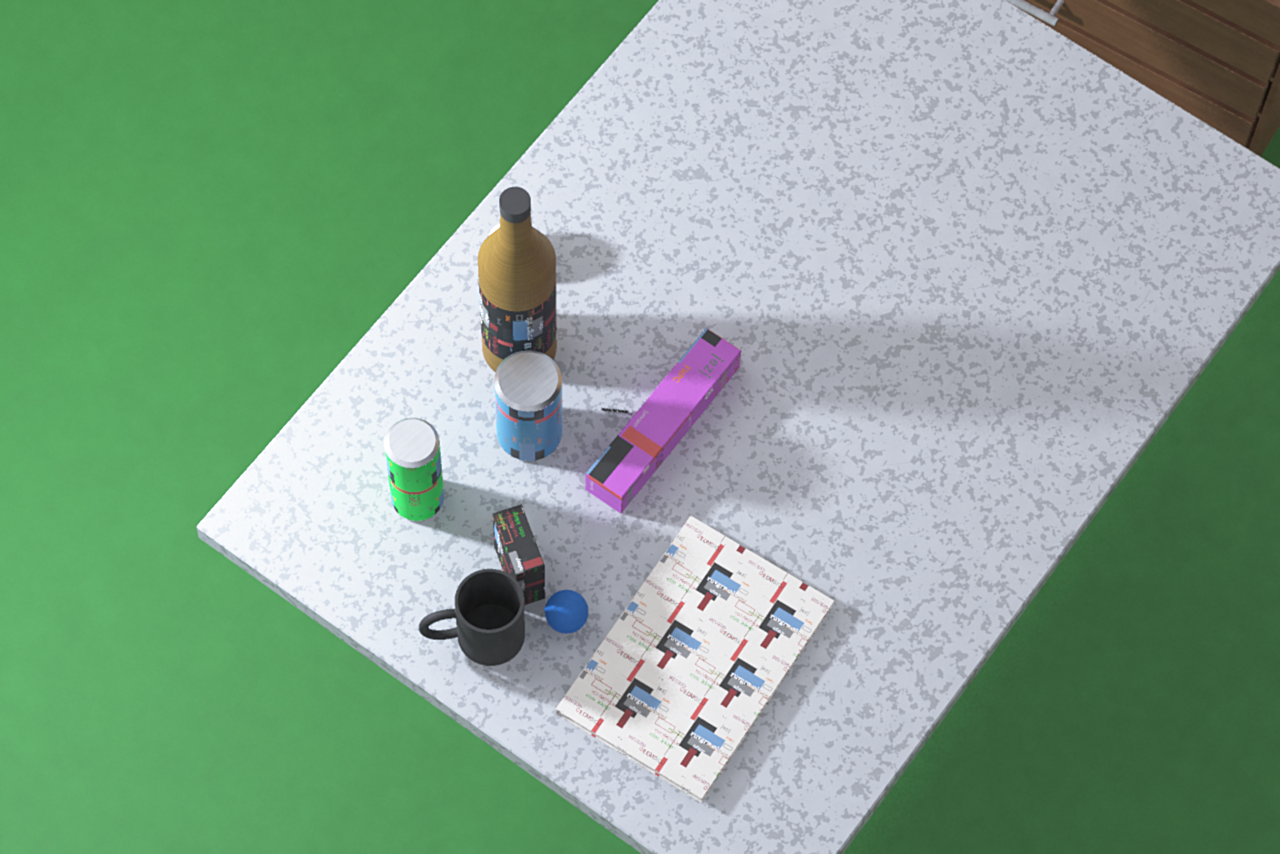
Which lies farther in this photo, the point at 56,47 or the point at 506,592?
the point at 56,47

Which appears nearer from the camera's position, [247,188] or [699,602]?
[699,602]

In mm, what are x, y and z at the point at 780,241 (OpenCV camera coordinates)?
(145, -192, 3417)

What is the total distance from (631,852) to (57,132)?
3.907ft

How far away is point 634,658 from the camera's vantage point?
3200mm

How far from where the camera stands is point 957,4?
354.7 centimetres

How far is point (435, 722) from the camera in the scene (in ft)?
12.607

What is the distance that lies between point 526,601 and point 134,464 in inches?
35.75

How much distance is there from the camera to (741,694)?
10.453ft

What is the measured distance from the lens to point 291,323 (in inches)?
160.00

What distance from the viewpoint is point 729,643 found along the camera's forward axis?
3209 millimetres

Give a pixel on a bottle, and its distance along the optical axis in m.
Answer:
(517,284), 3.167 m

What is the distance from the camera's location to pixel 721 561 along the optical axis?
324.6 centimetres

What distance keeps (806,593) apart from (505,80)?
120.5cm

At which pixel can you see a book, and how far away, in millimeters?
(695,658), 3201 millimeters

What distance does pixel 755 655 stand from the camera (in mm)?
3204

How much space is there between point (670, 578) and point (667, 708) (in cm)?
13.6

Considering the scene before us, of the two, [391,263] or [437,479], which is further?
[391,263]

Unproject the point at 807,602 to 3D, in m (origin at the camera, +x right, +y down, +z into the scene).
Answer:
(0.163, 0.171, 3.229)
